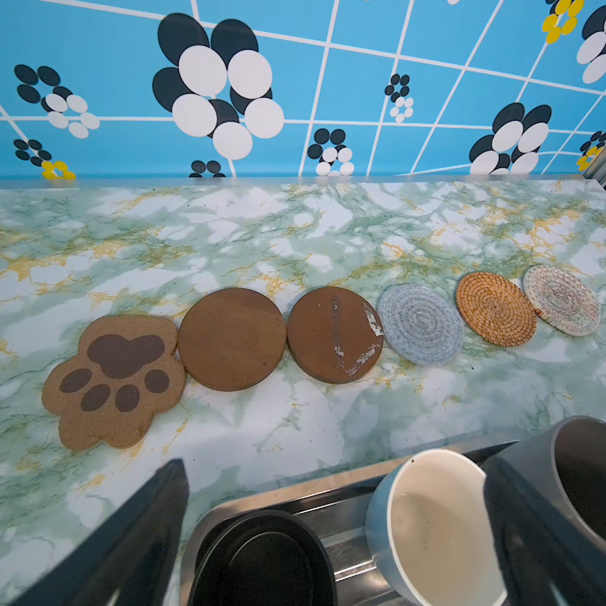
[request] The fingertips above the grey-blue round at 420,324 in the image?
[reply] no
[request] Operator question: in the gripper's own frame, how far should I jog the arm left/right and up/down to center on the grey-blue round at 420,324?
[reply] 108 mm right; 139 mm down
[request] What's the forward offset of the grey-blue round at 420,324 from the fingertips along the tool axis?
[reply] 280 mm
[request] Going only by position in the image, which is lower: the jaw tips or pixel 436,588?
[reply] pixel 436,588
